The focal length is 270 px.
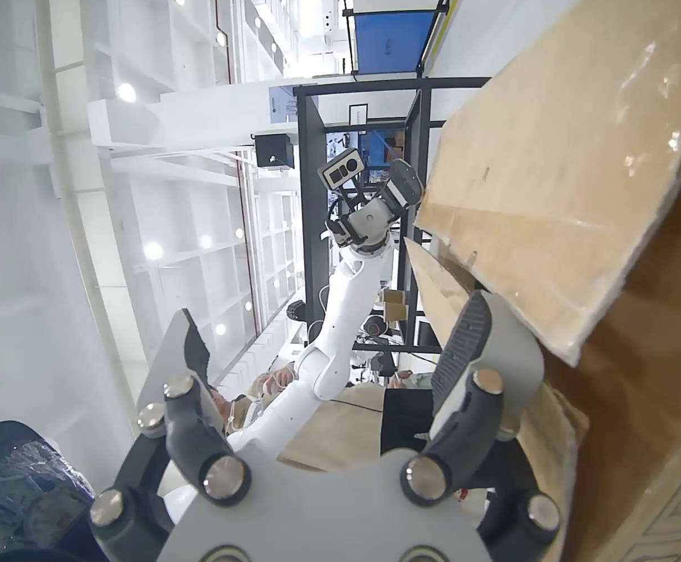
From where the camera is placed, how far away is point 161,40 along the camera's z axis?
9.650 ft

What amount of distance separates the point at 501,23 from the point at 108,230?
3591 mm

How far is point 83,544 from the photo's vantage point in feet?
1.068

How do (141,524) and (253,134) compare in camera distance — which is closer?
(141,524)

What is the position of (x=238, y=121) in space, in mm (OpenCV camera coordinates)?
(-1108, -1690, 2807)

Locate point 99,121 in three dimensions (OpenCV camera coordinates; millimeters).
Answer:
(-2187, -1445, 2255)

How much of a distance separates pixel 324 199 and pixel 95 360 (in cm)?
312.2

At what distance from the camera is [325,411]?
98.5 cm

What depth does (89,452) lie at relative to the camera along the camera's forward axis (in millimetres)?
2506

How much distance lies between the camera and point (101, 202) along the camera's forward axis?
8.038ft

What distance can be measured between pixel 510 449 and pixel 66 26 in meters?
4.062

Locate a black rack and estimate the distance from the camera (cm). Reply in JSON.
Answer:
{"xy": [313, 212], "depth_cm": 84.5}

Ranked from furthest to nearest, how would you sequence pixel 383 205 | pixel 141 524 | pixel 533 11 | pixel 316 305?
pixel 533 11, pixel 316 305, pixel 383 205, pixel 141 524

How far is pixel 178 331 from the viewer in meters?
0.098

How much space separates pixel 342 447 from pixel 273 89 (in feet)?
10.431

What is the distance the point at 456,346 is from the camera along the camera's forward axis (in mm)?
93

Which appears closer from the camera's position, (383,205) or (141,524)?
(141,524)

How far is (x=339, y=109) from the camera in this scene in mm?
3138

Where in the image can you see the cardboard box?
[632, 434]
